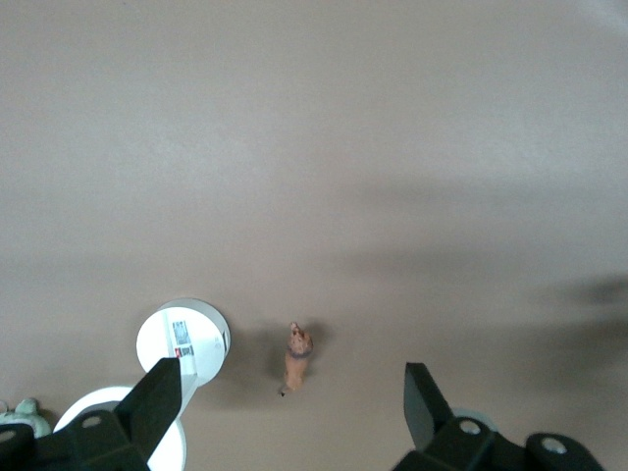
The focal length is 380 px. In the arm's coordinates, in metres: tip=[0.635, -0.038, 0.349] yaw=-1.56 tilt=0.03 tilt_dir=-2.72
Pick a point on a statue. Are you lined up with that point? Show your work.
Statue: pixel (290, 383)
Spot straight below the gripper: (307, 256)
Error right in the picture ≈ -0.025 m
Error up in the picture ≈ -0.164 m
Picture right, in the arm's axes = (cos(yaw), sin(yaw)) = (cos(-1.56), sin(-1.56)) = (0.011, -1.000)
Picture up, in the arm's axes = (-sin(yaw), cos(yaw)) = (1.000, 0.011)
Move = error right * picture right + error up * picture up = -0.025 * (0.011, -1.000) + (-0.164) * (1.000, 0.011) = (-0.164, 0.023) m
Target = tip + move = (0.635, -0.038) + (-0.164, 0.023) = (0.471, -0.015) m
Length of the move = sqrt((-0.164)^2 + 0.023^2) = 0.166 m
Lined up (within 0.02 m)? 0.166 >= 0.02, so no
